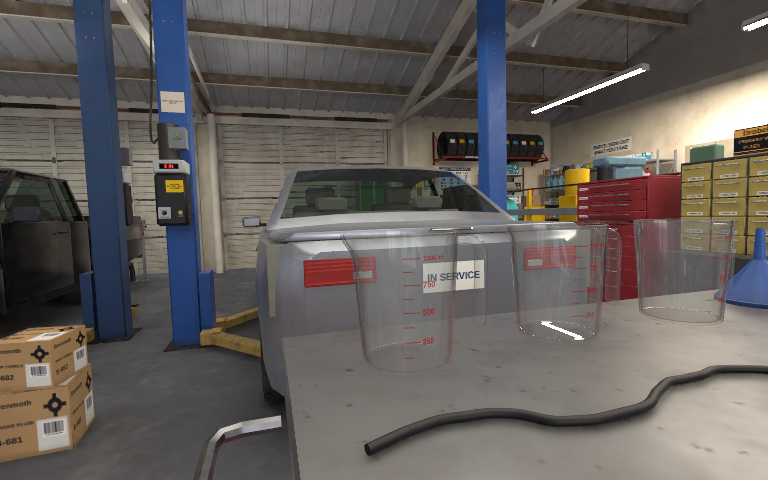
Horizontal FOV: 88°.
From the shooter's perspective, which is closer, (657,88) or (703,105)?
(703,105)

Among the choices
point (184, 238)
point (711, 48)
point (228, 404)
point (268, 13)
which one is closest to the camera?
point (228, 404)

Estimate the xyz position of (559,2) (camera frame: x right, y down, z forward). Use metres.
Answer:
(1.675, -2.266, 3.770)

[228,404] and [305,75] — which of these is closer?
[228,404]

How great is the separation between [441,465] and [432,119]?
29.994 ft

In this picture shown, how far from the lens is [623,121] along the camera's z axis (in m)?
7.782

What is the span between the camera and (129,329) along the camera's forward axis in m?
3.628

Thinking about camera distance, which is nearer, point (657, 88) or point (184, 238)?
point (184, 238)

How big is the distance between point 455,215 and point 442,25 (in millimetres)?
4884

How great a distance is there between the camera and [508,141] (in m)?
8.714

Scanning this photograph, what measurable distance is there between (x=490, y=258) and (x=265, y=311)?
1032 millimetres

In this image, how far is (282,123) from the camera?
25.882 feet

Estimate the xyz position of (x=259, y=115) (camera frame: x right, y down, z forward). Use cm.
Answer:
(-241.8, -241.8, 767.5)

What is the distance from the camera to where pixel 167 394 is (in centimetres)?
237.4

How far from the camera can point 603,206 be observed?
3.288 m

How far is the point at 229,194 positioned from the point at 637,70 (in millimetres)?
7103

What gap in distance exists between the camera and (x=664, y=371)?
398mm

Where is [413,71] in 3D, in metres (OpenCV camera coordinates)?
(0.540, -3.084, 7.231)

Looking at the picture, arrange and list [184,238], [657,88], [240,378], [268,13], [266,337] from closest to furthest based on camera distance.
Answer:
[266,337], [240,378], [184,238], [268,13], [657,88]

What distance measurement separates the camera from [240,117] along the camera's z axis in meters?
7.663

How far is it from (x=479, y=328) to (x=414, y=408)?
0.251 meters

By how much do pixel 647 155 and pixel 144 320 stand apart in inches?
313.22

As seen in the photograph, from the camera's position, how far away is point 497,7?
12.798ft
